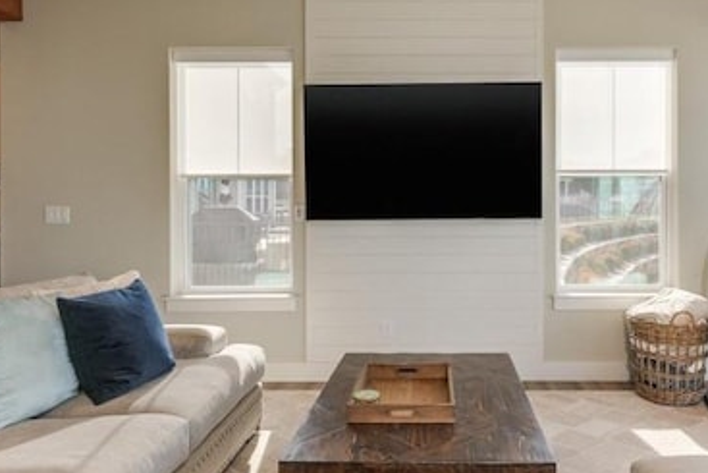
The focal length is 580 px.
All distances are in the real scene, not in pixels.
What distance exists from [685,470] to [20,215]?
4.27m

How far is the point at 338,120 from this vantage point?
3.82 metres

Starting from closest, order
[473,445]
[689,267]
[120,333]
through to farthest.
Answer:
1. [473,445]
2. [120,333]
3. [689,267]

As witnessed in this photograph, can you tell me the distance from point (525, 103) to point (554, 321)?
4.99 ft

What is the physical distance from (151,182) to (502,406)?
294 centimetres

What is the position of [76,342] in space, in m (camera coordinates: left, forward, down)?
(1.11, 2.47, 0.42)

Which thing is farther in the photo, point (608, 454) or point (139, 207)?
point (139, 207)

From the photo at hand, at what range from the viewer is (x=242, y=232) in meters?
4.18

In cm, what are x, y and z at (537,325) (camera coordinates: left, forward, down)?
(-128, 392, 61)

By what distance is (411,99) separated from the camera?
3.76 m

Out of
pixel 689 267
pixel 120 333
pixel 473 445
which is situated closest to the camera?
pixel 473 445

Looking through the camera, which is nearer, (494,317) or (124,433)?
(124,433)

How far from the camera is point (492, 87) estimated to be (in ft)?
12.1

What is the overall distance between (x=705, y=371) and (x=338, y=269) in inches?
97.8

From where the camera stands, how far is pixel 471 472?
5.89ft

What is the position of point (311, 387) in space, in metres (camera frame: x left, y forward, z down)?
(0.27, 4.04, 1.02)

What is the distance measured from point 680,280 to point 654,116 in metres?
1.16

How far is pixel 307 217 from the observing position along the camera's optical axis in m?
3.94

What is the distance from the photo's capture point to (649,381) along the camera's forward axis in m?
3.48

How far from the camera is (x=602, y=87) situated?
3868 mm

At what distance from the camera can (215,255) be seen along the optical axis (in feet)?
13.8

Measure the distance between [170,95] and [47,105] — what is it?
2.83 feet
